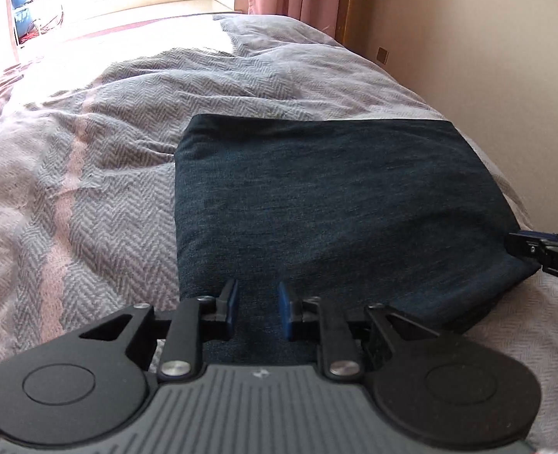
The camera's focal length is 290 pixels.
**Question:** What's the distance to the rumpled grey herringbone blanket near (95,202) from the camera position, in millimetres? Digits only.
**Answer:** 223

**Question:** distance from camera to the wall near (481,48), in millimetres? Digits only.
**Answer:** 757

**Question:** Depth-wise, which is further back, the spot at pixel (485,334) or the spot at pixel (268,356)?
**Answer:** spot at pixel (485,334)

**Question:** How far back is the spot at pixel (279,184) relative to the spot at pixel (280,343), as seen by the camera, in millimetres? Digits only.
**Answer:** 80

